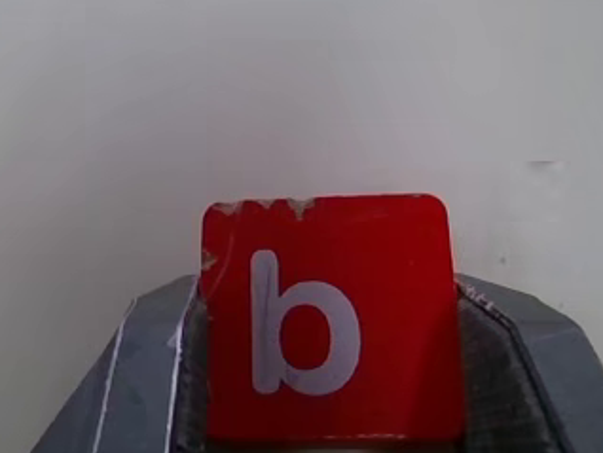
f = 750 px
viewer distance to pixel x=385, y=203	9.8cm
pixel x=74, y=448/pixel x=425, y=290 closer to camera	pixel x=74, y=448
foreground pick, pixel x=162, y=406 vs pixel x=296, y=171	pixel x=162, y=406
pixel x=340, y=404 depth (from camera)	9.1cm
pixel x=175, y=362 distance to camera	7.4cm
Euclidean distance pixel x=74, y=448 to pixel x=162, y=406	0.9cm
